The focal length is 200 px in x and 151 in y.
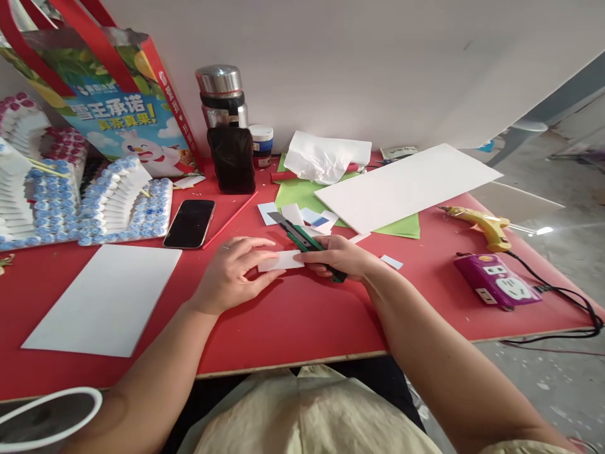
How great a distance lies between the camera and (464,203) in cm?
50.8

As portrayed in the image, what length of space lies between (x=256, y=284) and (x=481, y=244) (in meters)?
0.447

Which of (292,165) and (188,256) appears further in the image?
(292,165)

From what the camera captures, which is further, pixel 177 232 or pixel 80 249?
pixel 177 232

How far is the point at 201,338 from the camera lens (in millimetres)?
219

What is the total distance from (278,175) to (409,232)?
1.037 feet

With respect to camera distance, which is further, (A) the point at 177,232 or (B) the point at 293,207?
(A) the point at 177,232

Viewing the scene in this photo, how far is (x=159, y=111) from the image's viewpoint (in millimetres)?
282

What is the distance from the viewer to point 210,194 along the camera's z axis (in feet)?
1.354

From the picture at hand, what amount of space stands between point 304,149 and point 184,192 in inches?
12.00

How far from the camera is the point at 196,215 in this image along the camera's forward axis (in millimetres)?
615

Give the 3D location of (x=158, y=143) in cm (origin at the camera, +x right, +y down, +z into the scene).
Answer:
(-27.2, -20.9, 33.0)

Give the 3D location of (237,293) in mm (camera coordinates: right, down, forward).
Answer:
(-82, 112, 236)

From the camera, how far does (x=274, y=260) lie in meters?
0.303

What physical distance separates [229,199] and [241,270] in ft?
0.812

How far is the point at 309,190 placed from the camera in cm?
46.4

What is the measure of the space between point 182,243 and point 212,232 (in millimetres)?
332

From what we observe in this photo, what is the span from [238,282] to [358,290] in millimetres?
196

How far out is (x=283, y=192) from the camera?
451 mm

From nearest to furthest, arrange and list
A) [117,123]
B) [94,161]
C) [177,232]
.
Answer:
[117,123], [94,161], [177,232]

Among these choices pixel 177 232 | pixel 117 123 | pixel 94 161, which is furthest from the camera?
pixel 177 232

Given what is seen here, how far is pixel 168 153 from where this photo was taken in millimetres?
354

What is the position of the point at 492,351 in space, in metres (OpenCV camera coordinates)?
(0.846, 0.750, 1.035)
